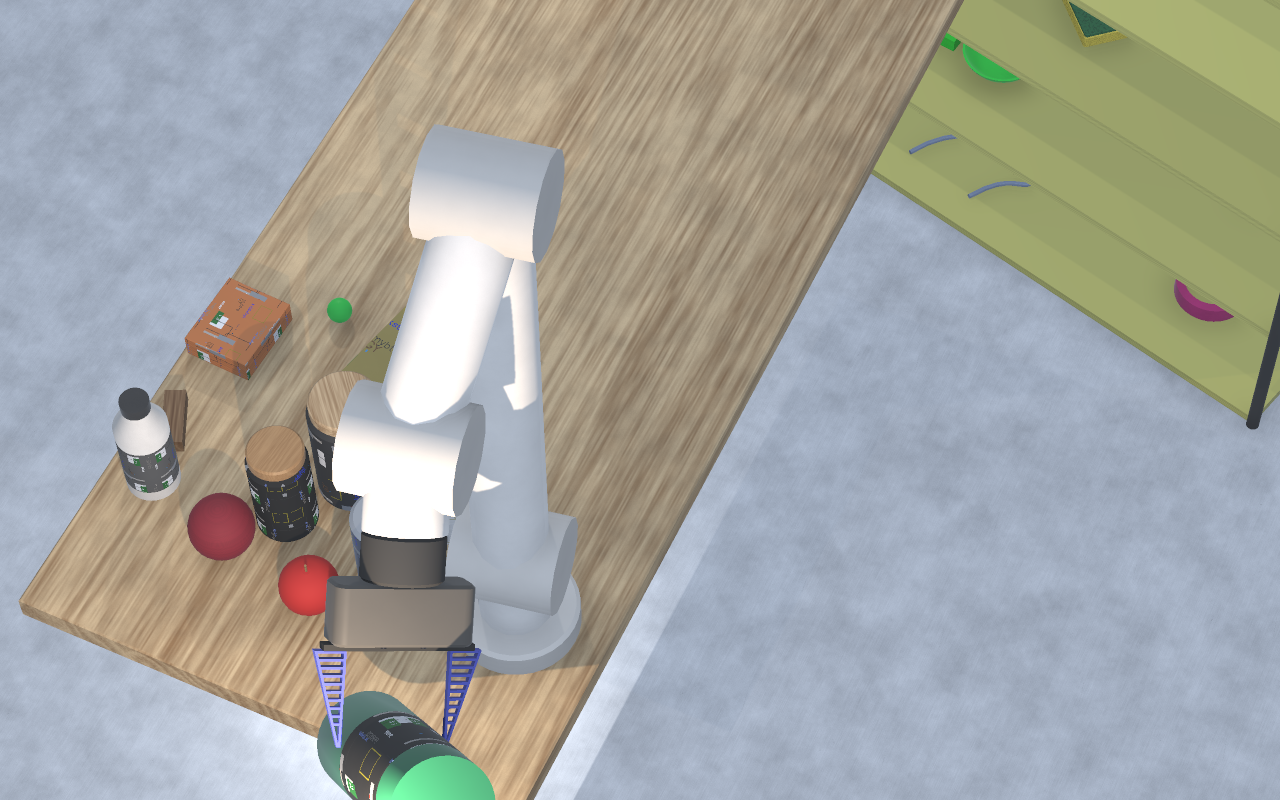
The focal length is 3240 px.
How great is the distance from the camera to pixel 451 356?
2.616m

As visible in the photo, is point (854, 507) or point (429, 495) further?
point (854, 507)

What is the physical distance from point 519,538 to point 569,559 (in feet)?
0.359

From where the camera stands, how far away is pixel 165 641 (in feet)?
10.325

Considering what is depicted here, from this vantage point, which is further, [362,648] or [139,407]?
[139,407]

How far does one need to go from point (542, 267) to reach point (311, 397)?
1.207 ft

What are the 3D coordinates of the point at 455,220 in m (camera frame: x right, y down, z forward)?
(-0.147, -0.143, 2.581)

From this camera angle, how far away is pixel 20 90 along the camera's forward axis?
4590 mm

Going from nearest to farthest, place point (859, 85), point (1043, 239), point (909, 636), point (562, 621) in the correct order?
point (562, 621) < point (859, 85) < point (909, 636) < point (1043, 239)

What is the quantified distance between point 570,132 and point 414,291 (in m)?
0.892

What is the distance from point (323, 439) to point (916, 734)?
1.157 m

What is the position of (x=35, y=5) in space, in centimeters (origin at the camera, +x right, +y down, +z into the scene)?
(-87.4, -57.0, 467.7)

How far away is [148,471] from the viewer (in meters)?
3.191

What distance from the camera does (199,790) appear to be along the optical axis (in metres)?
3.974

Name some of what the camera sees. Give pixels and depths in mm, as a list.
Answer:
- jar [281, 483]: 3116 mm

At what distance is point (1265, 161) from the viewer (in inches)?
157.24

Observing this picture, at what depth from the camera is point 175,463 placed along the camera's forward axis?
3.219 m

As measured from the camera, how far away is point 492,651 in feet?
10.156
